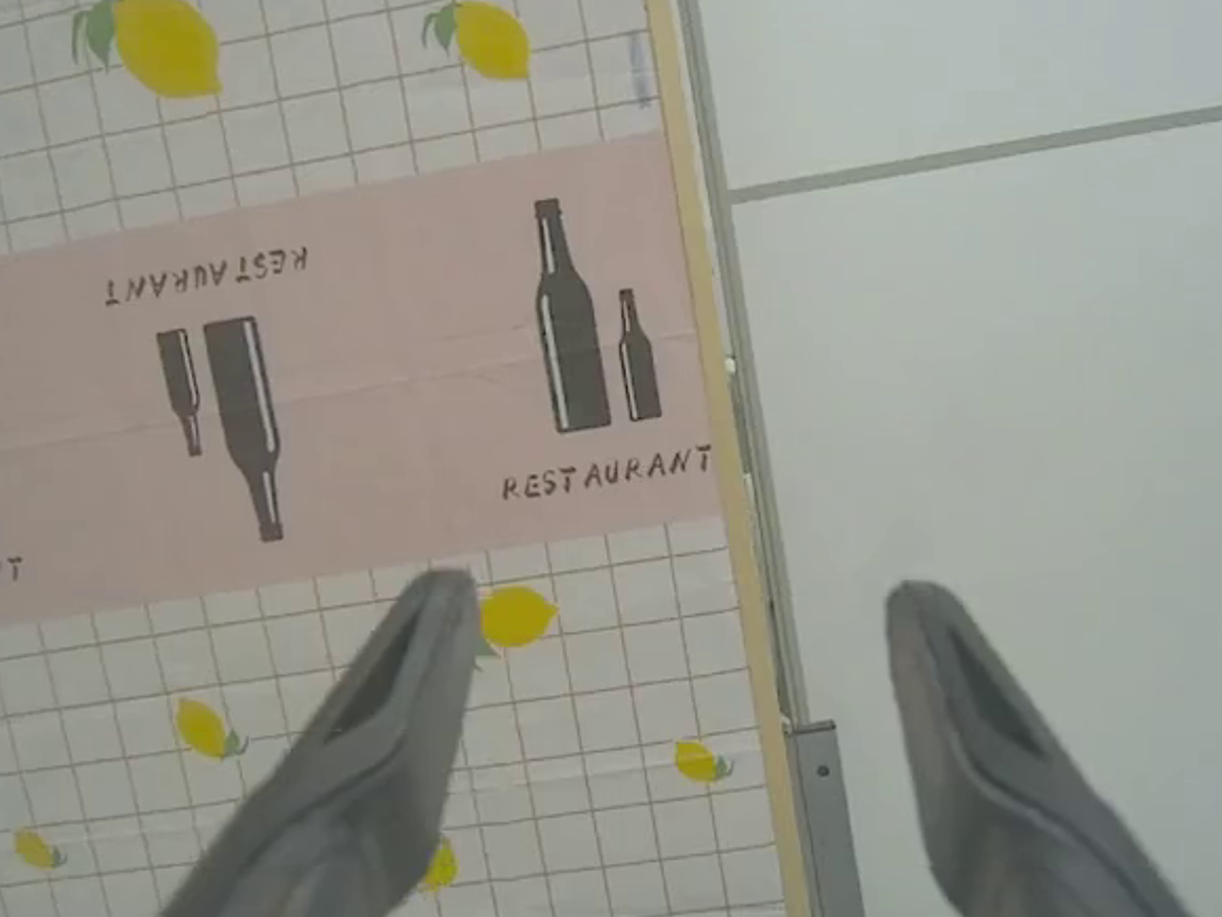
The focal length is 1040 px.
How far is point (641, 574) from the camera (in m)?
0.856
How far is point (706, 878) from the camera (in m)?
0.877
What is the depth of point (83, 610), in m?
0.888
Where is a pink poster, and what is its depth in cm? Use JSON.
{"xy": [359, 378], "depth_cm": 85.3}
